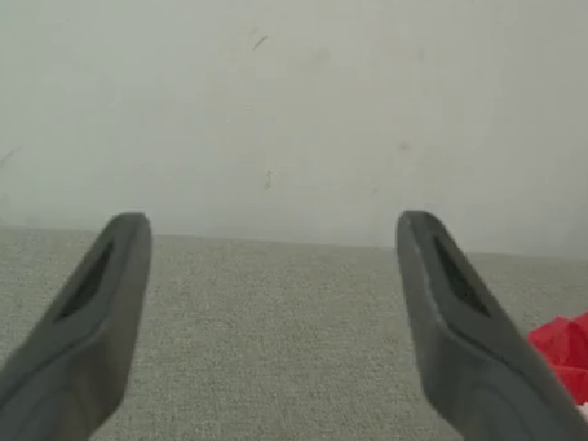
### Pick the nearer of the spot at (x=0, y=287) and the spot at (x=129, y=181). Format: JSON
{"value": "spot at (x=0, y=287)"}

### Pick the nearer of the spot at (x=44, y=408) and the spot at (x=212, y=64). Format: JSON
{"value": "spot at (x=44, y=408)"}

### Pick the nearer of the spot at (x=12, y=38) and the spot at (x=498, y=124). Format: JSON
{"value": "spot at (x=12, y=38)"}

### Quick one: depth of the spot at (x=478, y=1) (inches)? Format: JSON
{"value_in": 21.2}

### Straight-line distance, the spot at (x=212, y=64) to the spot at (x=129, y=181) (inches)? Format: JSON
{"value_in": 5.2}

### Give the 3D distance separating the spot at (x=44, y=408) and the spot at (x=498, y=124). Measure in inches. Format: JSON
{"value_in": 23.3}

